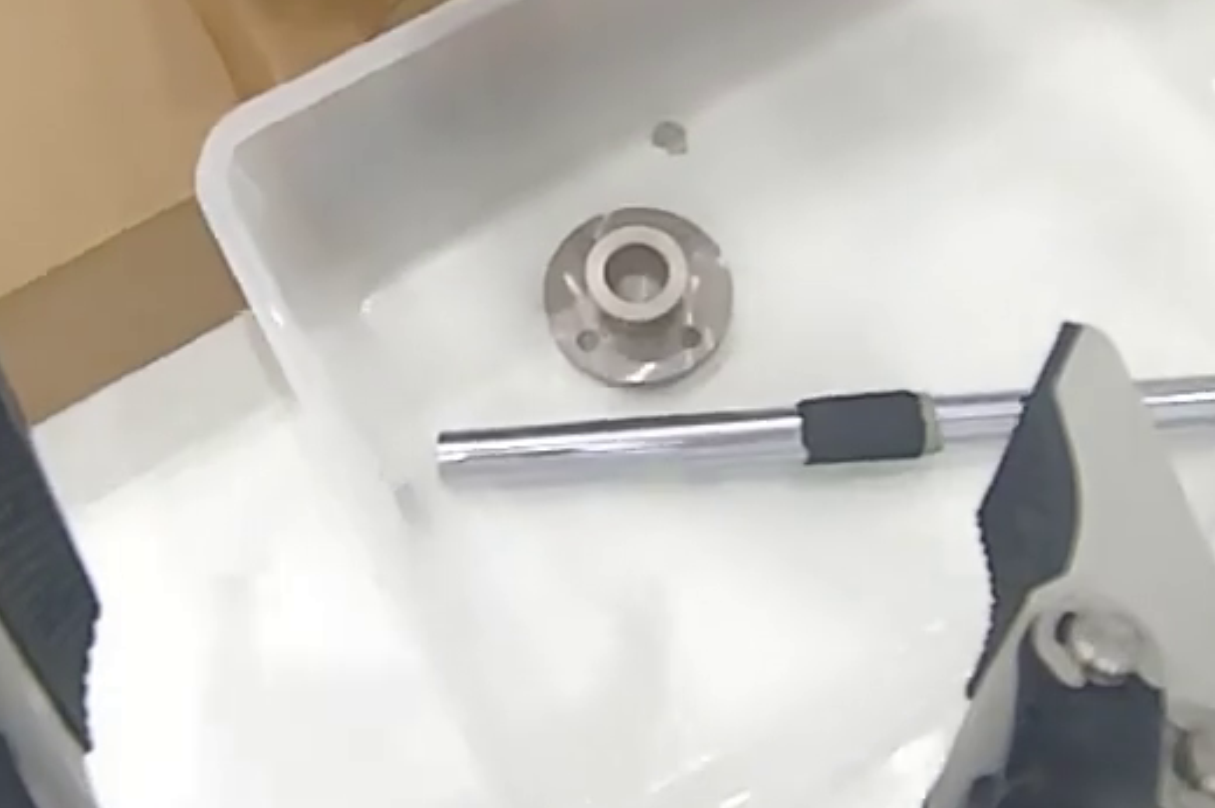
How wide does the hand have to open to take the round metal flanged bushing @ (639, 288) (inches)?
2.2 in.

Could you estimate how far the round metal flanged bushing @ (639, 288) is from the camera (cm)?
34.0 cm.

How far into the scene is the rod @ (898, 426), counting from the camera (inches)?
12.0 in.

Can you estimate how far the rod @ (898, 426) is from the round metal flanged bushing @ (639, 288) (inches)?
3.3 in.

